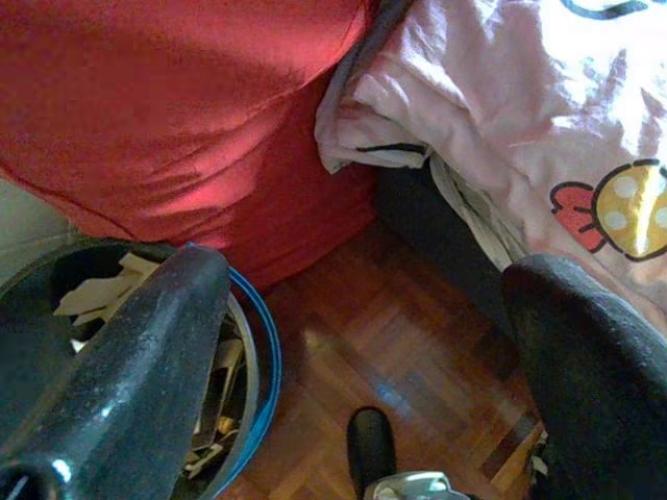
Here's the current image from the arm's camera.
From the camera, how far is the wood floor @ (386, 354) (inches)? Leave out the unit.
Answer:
27.0
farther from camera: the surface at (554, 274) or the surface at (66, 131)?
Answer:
surface at (66, 131)
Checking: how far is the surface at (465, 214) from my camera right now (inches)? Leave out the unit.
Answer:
18.2
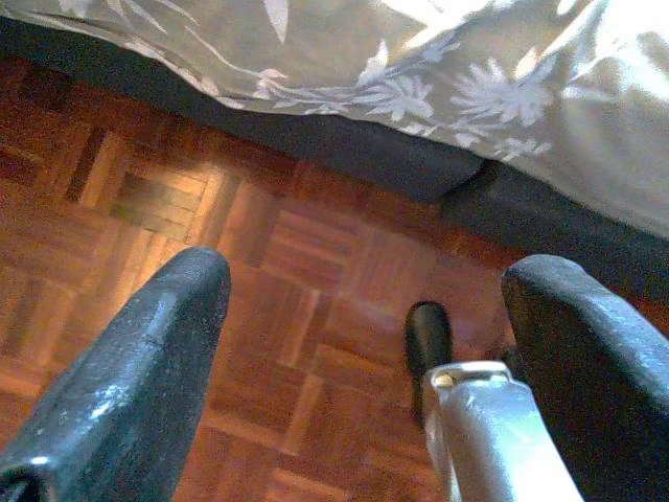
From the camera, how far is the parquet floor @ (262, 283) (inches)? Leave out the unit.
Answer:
26.8
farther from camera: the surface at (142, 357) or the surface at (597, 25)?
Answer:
surface at (597, 25)
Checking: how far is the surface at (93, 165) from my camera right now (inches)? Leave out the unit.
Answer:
26.8
